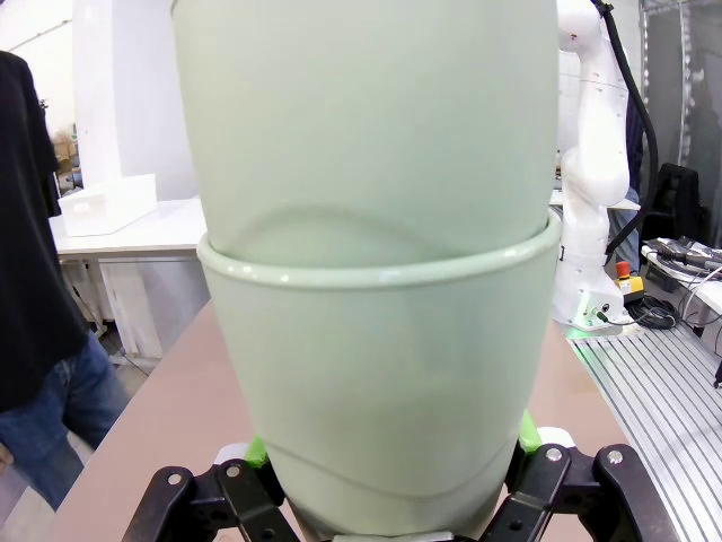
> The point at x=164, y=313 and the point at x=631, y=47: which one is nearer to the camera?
the point at x=164, y=313
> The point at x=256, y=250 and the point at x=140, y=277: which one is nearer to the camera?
the point at x=256, y=250
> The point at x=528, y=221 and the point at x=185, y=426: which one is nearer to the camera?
the point at x=528, y=221
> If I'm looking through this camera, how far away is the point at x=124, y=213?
1.26 m
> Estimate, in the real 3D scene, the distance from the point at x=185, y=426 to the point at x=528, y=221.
0.46 m
